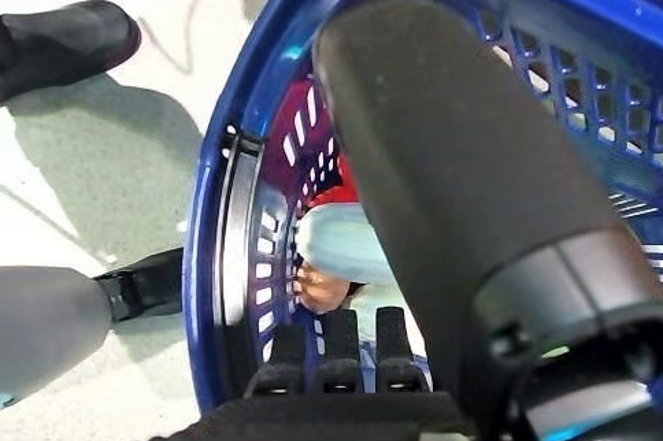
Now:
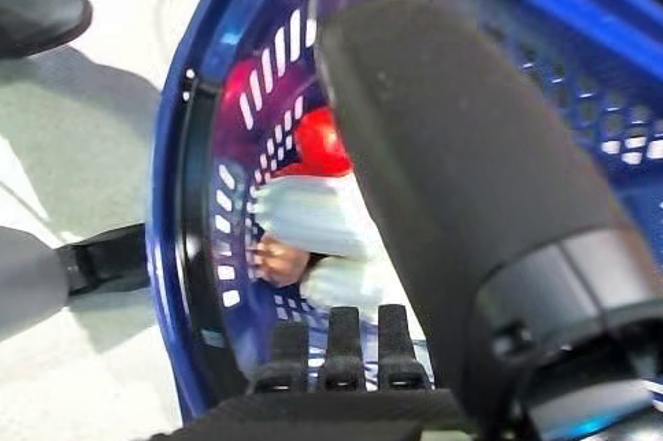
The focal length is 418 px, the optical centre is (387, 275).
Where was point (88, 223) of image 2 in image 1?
[132, 248]
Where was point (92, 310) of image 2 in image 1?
[136, 334]
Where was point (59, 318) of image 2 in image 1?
[104, 345]
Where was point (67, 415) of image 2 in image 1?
[113, 436]
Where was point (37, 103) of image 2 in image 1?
[85, 129]
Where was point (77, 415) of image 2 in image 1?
[122, 436]
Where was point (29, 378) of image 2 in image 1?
[77, 399]
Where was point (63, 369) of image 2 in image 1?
[110, 390]
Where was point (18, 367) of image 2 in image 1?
[67, 388]
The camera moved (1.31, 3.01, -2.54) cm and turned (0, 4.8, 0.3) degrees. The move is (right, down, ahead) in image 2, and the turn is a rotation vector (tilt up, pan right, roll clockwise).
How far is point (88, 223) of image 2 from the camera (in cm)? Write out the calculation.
Match in image 1: (132, 248)
Lens distortion: small
Corrected for the turn = (132, 248) rotated by (0, -4.8, -0.3) degrees = (81, 248)
Disparity in y = 248 - 223 = 25 px
Pixels from centre = 248 - 275 = -27 px
Depth = (focal length * move down - pixels from centre * move ahead) / disparity = (418 * 3.01 - (-27) * (-2.54)) / 25 = (1258.18 - 68.58) / 25 = 1189.6 / 25 = 47.6 cm
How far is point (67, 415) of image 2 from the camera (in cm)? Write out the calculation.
Match in image 1: (113, 436)
Lens distortion: small
Corrected for the turn = (113, 436) rotated by (0, -4.8, -0.3) degrees = (61, 448)
Disparity in y = 448 - 415 = 33 px
Pixels from centre = 448 - 275 = 173 px
Depth = (focal length * move down - pixels from centre * move ahead) / disparity = (418 * 3.01 - 173 * (-2.54)) / 33 = (1258.18 - (-439.42)) / 33 = 1697.6 / 33 = 51.4 cm
